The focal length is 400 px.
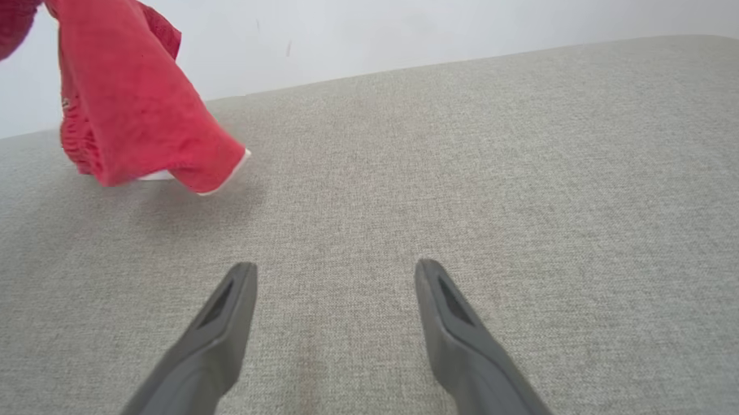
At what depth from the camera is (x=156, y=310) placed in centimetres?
17.8

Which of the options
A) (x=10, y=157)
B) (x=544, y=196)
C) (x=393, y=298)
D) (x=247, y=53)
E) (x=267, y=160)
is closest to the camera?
(x=393, y=298)

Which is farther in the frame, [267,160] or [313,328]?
[267,160]

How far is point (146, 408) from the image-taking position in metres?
0.06

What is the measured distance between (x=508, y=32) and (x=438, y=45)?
91 millimetres

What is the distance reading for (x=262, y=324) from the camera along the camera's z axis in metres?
0.17

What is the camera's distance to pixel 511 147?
0.804ft

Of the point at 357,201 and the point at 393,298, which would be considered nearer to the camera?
the point at 393,298

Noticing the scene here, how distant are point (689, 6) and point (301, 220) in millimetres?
610

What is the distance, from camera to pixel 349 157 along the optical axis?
0.26 metres

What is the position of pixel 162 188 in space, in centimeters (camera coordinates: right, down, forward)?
(-13.8, -1.3, 26.2)

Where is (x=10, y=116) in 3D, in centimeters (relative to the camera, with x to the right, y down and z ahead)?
(-58.5, -15.1, 63.0)

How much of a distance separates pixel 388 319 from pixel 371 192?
0.279ft

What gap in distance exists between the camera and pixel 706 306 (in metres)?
0.15

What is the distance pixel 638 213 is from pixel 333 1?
0.48m

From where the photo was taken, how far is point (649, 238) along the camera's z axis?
0.580 ft

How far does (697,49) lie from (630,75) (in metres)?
0.11

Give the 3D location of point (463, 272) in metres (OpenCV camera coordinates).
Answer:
(0.041, 0.028, 0.174)

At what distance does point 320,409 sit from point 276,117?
25.6 cm

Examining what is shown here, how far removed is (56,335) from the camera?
17.4 centimetres

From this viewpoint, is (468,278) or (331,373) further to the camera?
(468,278)

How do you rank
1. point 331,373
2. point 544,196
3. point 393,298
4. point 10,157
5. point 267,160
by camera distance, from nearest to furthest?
point 331,373, point 393,298, point 544,196, point 267,160, point 10,157

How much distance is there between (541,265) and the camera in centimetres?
17.2
